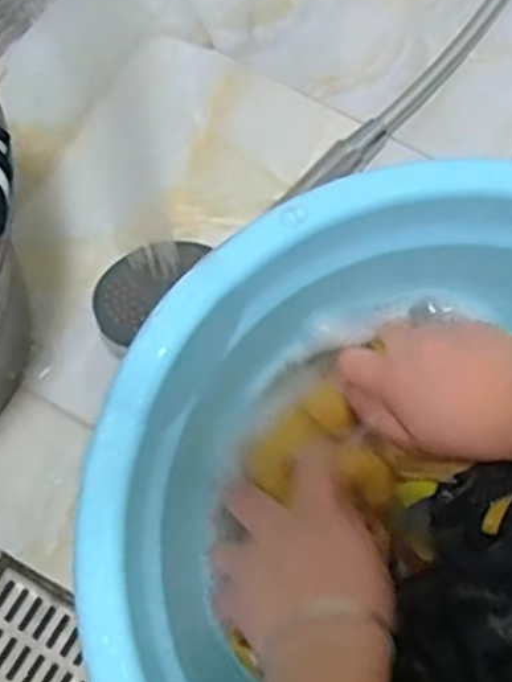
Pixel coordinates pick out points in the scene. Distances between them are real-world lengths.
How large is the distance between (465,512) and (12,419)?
30.5cm

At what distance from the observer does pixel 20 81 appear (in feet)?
2.084

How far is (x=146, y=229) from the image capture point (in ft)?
1.951

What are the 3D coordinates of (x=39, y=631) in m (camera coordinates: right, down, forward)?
(-0.136, 0.183, 0.508)

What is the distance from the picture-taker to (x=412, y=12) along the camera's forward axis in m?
0.640

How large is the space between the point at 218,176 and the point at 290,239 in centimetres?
20.4

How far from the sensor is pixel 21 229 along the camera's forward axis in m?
0.595

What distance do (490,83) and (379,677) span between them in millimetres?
459

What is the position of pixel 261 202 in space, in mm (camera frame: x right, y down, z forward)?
(4, -101, 593)

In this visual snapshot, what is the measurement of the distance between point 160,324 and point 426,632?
0.783ft

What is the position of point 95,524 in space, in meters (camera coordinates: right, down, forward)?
(-0.074, 0.085, 0.373)

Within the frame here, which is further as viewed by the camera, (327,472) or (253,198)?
(253,198)

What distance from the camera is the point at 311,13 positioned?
65.2 centimetres

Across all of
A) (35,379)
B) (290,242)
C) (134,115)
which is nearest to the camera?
(290,242)

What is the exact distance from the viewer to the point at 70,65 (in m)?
0.640

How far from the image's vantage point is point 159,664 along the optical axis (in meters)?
0.370

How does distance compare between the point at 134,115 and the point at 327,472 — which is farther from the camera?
the point at 134,115

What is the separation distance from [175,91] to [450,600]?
0.423m

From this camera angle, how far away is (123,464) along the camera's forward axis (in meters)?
0.382

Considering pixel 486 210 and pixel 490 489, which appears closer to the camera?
pixel 486 210

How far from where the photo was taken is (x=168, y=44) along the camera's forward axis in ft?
2.122

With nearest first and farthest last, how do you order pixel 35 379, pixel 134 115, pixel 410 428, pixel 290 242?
1. pixel 290 242
2. pixel 410 428
3. pixel 35 379
4. pixel 134 115

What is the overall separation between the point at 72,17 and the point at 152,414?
40.5 cm
